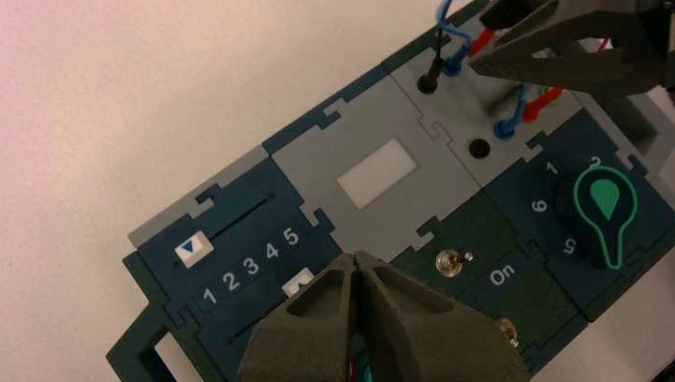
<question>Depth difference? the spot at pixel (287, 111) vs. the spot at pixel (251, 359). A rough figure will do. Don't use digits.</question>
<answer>twenty-nine centimetres</answer>
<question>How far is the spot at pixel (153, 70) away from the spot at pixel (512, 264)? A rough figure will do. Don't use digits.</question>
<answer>thirty-three centimetres</answer>
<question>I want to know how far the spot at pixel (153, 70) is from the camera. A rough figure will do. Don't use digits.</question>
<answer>thirty-five centimetres</answer>
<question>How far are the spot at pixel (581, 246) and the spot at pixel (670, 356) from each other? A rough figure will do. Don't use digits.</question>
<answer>eighteen centimetres</answer>
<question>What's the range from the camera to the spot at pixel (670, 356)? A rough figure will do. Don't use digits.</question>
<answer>thirty-five centimetres</answer>
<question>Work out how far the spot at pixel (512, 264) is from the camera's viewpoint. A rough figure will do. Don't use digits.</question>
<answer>twenty-six centimetres</answer>
